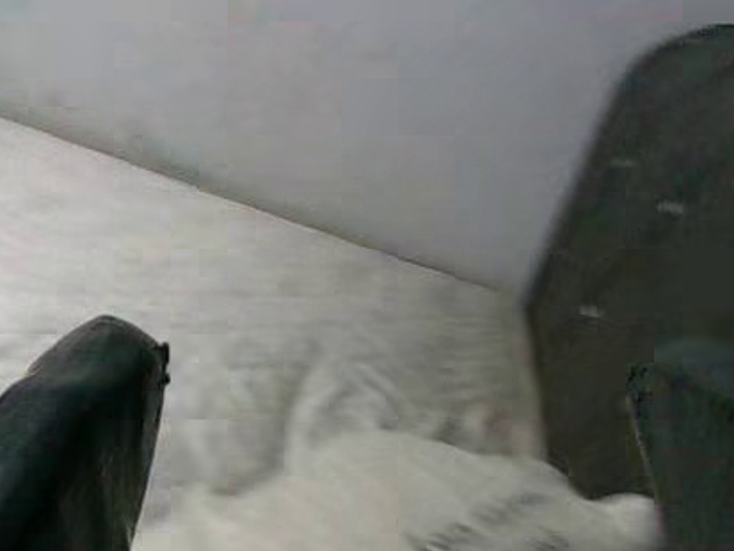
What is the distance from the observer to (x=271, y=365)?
0.90 meters

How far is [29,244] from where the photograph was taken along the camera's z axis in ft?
3.26

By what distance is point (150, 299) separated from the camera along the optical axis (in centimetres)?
95.5

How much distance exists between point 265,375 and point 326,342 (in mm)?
142

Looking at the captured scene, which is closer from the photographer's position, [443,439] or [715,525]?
[715,525]

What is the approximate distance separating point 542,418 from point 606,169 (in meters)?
0.40

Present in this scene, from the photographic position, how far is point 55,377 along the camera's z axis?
0.256 feet

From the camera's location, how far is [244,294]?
3.443 feet

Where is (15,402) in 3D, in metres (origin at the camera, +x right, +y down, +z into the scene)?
(-0.036, 0.013, 0.073)

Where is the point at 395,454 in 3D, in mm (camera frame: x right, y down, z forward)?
(22, 139, 561)

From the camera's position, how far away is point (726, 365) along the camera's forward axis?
9.2 centimetres

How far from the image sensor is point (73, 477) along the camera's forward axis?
0.07 meters

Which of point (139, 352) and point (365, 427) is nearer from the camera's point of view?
point (139, 352)

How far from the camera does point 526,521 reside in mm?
497

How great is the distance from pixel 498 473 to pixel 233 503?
0.21 metres

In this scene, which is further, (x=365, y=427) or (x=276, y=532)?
(x=365, y=427)

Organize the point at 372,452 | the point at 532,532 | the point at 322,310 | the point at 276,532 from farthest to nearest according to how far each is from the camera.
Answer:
the point at 322,310 > the point at 372,452 > the point at 532,532 > the point at 276,532

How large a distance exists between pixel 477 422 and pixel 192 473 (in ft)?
1.28

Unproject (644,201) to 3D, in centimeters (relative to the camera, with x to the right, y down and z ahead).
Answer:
(33.2, -8.7, 89.5)

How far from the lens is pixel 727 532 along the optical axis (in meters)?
0.08

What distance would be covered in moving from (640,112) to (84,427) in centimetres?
107.3

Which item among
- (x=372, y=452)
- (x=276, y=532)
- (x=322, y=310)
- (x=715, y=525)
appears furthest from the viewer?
(x=322, y=310)

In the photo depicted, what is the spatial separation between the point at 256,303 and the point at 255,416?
0.901 feet
